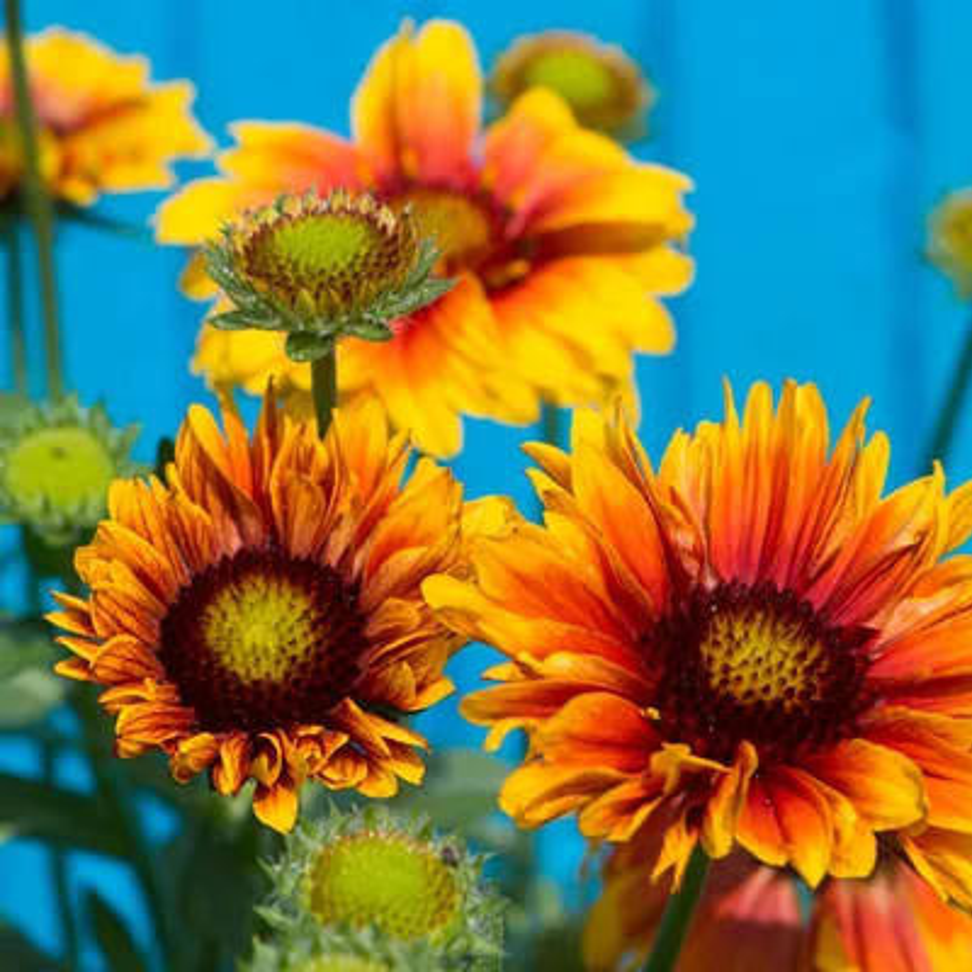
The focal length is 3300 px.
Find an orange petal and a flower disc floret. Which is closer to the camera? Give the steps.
Orange petal: at (421, 105), depth: about 45.3 cm
Flower disc floret: at (321, 270), depth: about 34.7 cm
Depths: 34.7 < 45.3
Closer to the camera: flower disc floret
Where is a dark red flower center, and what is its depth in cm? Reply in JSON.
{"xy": [756, 674], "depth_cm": 34.6}
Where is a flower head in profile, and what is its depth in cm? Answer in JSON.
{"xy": [766, 652], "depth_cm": 34.9}
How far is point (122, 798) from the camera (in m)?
0.413
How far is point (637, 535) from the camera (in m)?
0.346
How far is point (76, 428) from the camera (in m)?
0.399
